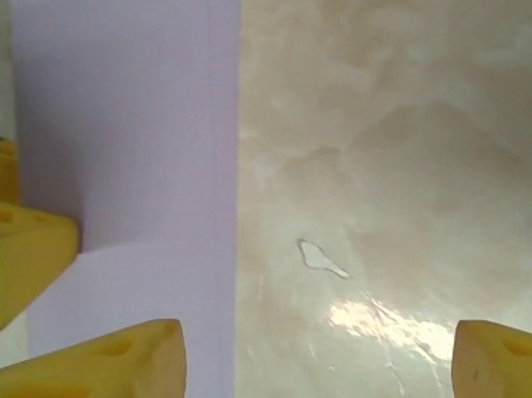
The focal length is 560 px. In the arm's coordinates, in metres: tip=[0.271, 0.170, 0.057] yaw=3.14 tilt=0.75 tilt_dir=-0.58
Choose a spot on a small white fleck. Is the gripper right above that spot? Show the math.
Small white fleck: at (319, 257)
Spot straight below the gripper: (441, 277)
Gap right in the picture ~ -0.035 m
Gap up in the picture ~ -0.001 m
Picture right, in the arm's axes = (cos(yaw), sin(yaw)) = (cos(3.14), sin(3.14)) = (-1.000, 0.002)
Picture up, in the arm's axes = (-sin(yaw), cos(yaw)) = (-0.002, -1.000)
Move = gap right * picture right + gap up * picture up = -0.035 * (-1.000, 0.002) + (-0.001) * (-0.002, -1.000) = (0.035, 0.001) m
Target = tip + move = (0.271, 0.170) + (0.035, 0.001) = (0.306, 0.171) m
Distance to move = sqrt(0.035**2 + 0.001**2) = 0.035 m
Lined up (within 0.02 m)? 0.035 >= 0.02, so no
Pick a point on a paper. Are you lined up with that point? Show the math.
Paper: at (134, 146)
Spot straight below the gripper: (441, 277)
Gap right in the picture ~ -0.115 m
Gap up in the picture ~ 0.026 m
Picture right, in the arm's axes = (cos(yaw), sin(yaw)) = (cos(3.14), sin(3.14)) = (-1.000, 0.002)
Picture up, in the arm's axes = (-sin(yaw), cos(yaw)) = (-0.002, -1.000)
Move = gap right * picture right + gap up * picture up = -0.115 * (-1.000, 0.002) + 0.026 * (-0.002, -1.000) = (0.115, -0.026) m
Target = tip + move = (0.271, 0.170) + (0.115, -0.026) = (0.386, 0.144) m
Distance to move = sqrt(0.115**2 + (-0.026)**2) = 0.118 m
Lined up (within 0.02 m)? 0.118 >= 0.02, so no
